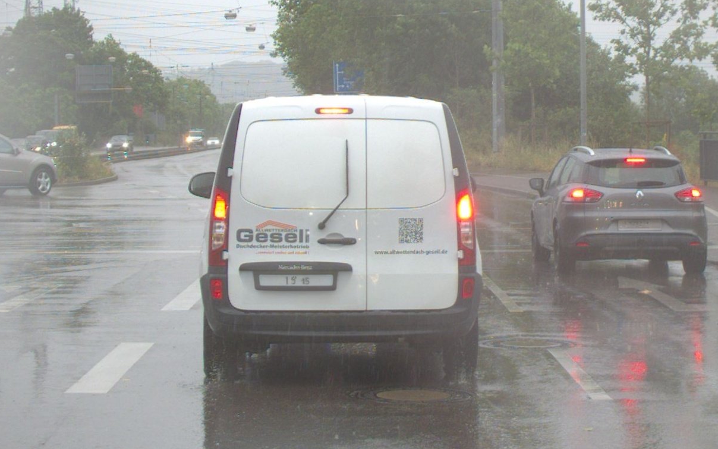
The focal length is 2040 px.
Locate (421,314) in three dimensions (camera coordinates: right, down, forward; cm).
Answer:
(38, 54, 1232)

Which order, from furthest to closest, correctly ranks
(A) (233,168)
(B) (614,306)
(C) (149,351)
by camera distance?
(B) (614,306), (A) (233,168), (C) (149,351)

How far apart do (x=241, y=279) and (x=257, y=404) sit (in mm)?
747

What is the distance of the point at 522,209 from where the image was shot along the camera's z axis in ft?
40.4

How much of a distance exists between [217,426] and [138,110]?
194cm

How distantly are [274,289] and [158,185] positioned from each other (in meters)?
0.94

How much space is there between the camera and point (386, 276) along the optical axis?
1230 cm

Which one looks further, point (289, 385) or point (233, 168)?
point (233, 168)

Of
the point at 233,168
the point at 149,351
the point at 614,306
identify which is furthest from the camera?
the point at 614,306

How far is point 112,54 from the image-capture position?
40.3ft

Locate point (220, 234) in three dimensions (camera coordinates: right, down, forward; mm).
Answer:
(-842, 60, 12413)

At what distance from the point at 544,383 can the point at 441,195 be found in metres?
1.31

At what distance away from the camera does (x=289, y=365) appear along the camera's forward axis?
40.2ft

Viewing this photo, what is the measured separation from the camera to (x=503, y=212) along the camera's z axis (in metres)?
12.4

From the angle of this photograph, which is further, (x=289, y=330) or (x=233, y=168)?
(x=233, y=168)

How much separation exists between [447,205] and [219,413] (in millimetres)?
1851

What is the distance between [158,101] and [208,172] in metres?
0.52

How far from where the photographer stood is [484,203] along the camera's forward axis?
40.6 feet

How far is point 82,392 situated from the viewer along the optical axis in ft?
40.1

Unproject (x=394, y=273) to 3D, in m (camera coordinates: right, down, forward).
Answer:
(0.21, 0.29, 12.29)

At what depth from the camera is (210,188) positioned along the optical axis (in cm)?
1497

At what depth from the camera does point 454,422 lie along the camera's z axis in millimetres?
12357
